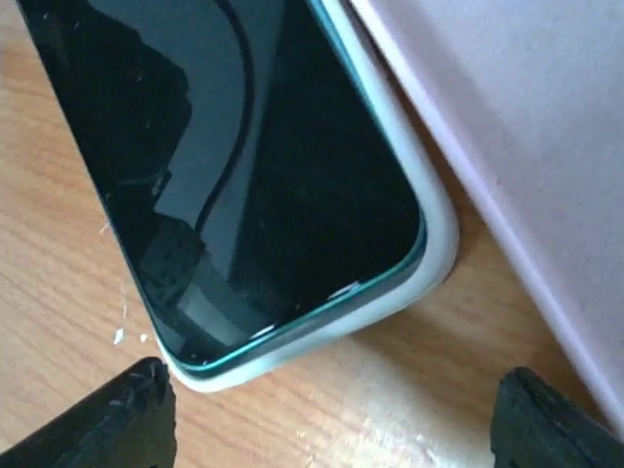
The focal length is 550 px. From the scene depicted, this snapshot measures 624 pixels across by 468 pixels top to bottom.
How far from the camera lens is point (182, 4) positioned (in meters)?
0.123

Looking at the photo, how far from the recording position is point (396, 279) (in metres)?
0.100

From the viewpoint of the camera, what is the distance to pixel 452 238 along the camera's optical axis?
10.0cm

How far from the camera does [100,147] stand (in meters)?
0.140

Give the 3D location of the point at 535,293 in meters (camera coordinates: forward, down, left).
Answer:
(0.092, 0.010, -0.038)

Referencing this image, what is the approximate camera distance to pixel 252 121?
0.375 ft

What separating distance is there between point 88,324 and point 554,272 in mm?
129

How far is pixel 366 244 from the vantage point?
0.335 ft

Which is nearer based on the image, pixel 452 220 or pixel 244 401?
pixel 452 220

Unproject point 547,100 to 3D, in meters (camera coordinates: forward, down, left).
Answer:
(0.089, -0.022, -0.039)

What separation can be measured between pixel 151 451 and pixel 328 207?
2.02 inches

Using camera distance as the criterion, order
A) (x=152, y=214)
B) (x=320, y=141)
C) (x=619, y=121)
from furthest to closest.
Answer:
(x=152, y=214), (x=320, y=141), (x=619, y=121)

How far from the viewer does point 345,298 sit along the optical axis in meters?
0.104

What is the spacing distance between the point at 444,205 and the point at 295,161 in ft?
0.100

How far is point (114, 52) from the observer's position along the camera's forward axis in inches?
5.35

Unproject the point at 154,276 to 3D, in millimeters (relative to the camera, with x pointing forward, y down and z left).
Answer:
(131, 10, 37)

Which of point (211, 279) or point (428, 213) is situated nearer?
point (428, 213)

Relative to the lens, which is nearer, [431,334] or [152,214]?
[431,334]

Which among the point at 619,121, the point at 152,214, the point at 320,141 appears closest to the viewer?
the point at 619,121

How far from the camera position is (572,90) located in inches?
3.41

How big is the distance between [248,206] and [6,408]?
0.429ft

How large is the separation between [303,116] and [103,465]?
0.068m

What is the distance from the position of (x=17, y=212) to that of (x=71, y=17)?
7.0 centimetres
